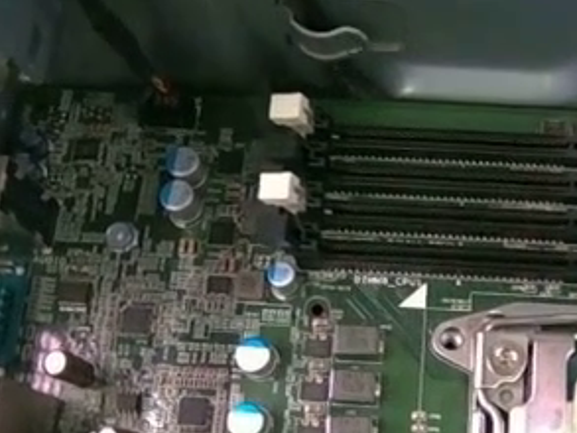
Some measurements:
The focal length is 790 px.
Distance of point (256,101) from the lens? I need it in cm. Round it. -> 21
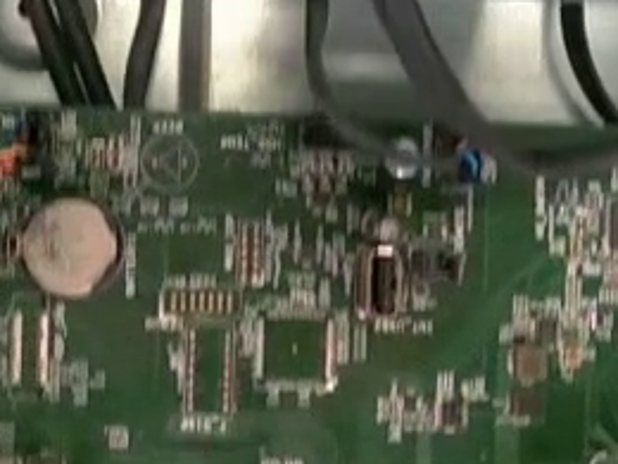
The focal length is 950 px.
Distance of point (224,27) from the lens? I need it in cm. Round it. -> 22
